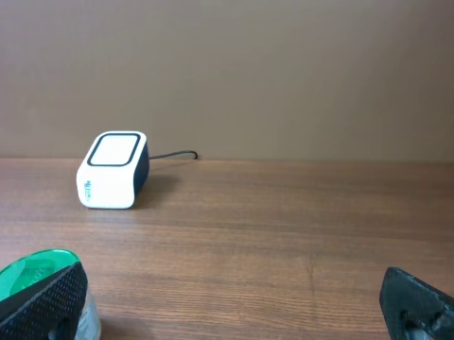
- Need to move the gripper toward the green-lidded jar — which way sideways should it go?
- left
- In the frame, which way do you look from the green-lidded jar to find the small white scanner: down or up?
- up
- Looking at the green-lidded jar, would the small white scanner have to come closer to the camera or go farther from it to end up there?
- closer
